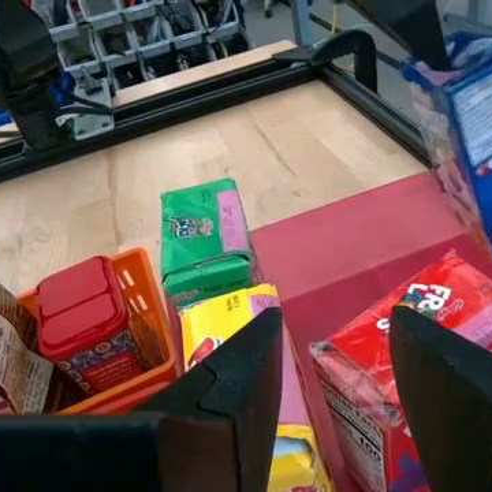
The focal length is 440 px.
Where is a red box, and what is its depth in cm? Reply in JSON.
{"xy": [448, 291], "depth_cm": 16.2}
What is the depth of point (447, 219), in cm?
34.1
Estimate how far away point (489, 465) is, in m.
0.063
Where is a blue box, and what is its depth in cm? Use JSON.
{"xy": [476, 107], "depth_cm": 21.8}
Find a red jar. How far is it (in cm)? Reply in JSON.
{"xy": [93, 330], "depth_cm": 23.1}
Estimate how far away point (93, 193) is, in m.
0.489
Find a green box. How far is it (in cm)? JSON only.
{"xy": [209, 258], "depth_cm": 19.8}
